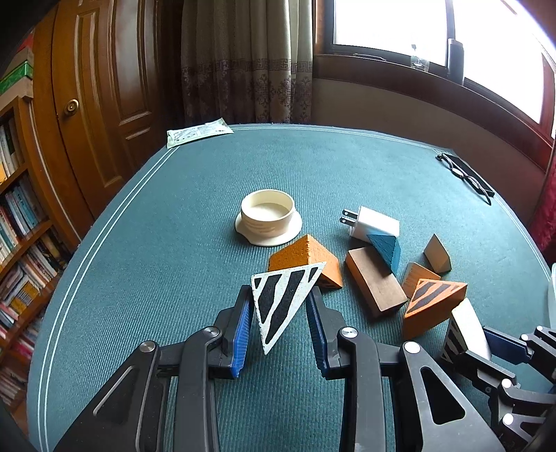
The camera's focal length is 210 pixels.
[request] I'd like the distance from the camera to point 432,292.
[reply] 11.4 centimeters
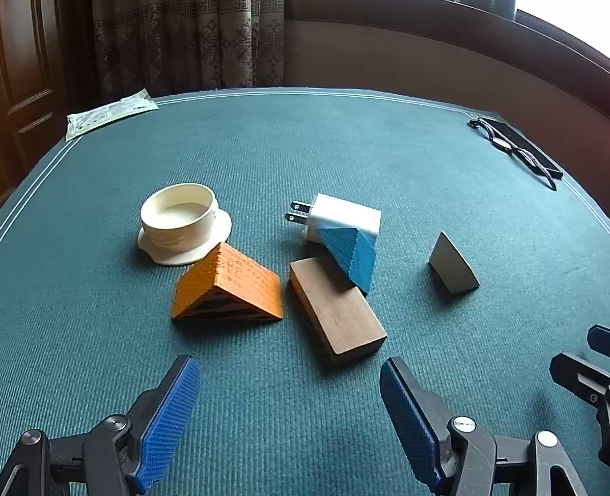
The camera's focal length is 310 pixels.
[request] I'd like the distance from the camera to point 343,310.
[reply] 14.9 centimeters
